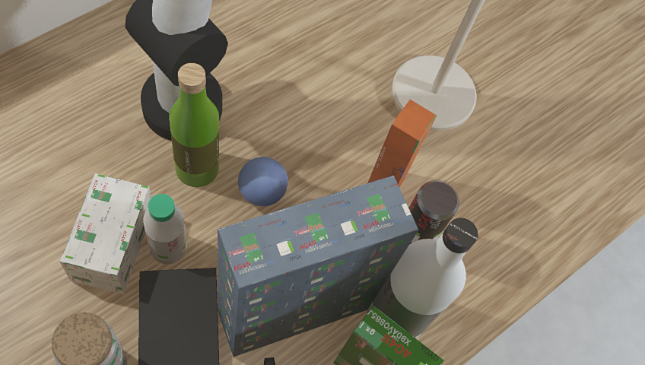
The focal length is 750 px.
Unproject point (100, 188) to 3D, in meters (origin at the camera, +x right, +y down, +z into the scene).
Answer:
(-0.275, 0.007, 0.926)

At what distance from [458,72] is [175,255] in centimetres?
51.0

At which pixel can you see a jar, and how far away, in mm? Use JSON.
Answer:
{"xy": [86, 341], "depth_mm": 778}

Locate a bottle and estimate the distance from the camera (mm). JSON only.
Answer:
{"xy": [427, 278], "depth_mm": 774}

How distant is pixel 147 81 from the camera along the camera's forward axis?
1.05 metres

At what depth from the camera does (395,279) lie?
2.677ft

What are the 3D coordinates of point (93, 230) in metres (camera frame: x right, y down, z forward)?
(-0.276, 0.058, 0.902)

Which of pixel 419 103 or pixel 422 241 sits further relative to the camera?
pixel 419 103

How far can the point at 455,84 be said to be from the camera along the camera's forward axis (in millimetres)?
1134

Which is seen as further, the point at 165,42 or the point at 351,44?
the point at 351,44

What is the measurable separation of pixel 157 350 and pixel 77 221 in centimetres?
18.2

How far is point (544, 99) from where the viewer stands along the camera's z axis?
1.16 m

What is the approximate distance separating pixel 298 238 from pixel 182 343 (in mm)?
287

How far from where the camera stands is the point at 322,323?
3.117ft

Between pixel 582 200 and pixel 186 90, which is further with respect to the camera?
pixel 582 200

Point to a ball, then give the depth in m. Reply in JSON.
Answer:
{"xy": [262, 181], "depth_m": 0.970}

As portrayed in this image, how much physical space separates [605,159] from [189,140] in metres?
0.62

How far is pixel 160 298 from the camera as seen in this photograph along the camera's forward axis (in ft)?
3.05

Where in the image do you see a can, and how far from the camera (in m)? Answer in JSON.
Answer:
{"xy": [433, 209], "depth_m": 0.904}

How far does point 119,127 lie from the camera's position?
1.05 metres

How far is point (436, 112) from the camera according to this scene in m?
1.11
